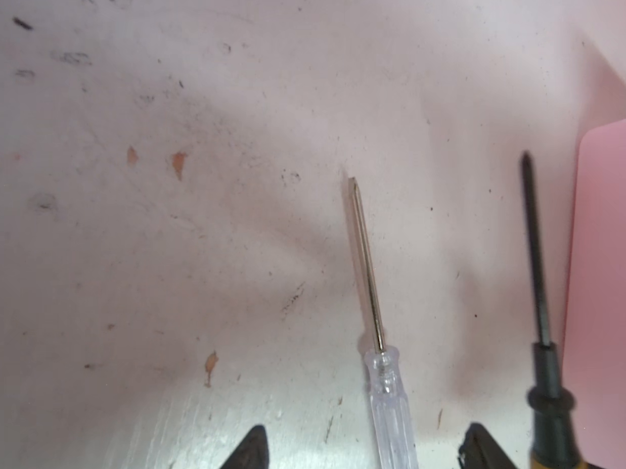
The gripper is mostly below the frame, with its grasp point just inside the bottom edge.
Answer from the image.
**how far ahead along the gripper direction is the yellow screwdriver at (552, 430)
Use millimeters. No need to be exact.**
21mm

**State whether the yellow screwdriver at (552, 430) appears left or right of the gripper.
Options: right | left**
right

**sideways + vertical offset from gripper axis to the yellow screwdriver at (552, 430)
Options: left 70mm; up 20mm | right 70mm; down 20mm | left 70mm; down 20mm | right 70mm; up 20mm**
right 70mm; down 20mm

